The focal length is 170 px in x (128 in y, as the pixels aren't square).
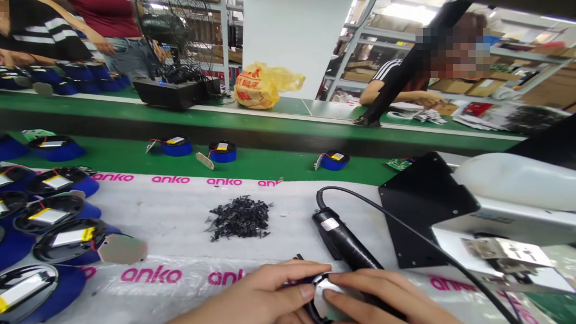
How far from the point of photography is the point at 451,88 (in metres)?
2.112

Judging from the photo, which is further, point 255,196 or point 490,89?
point 490,89

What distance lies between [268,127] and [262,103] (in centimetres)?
14.0

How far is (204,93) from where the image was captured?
0.594m

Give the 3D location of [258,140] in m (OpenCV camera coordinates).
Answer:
(-0.092, -0.083, 0.507)

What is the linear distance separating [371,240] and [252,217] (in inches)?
7.41

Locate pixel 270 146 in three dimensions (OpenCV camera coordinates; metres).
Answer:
(-0.056, -0.064, 0.523)

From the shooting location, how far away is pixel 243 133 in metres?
0.494

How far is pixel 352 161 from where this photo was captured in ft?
1.539

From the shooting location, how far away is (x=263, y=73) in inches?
22.12

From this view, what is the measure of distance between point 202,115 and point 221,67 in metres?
1.417

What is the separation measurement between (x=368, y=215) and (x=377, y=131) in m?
0.566

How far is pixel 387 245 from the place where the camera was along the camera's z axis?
0.267 metres

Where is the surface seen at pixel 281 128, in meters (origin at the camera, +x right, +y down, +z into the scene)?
(-0.028, -0.154, 0.607)

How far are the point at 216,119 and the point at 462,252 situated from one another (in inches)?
25.15

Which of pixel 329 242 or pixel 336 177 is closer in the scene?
pixel 329 242

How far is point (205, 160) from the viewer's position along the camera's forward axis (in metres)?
0.324

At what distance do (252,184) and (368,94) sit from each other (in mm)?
955

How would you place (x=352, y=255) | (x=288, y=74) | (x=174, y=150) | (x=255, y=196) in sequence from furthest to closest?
(x=288, y=74)
(x=174, y=150)
(x=255, y=196)
(x=352, y=255)

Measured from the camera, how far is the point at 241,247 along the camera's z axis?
22.1 cm

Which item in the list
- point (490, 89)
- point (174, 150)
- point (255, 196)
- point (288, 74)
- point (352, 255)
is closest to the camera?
point (352, 255)

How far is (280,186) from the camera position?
1.061 ft

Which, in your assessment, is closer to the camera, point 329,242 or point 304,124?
point 329,242
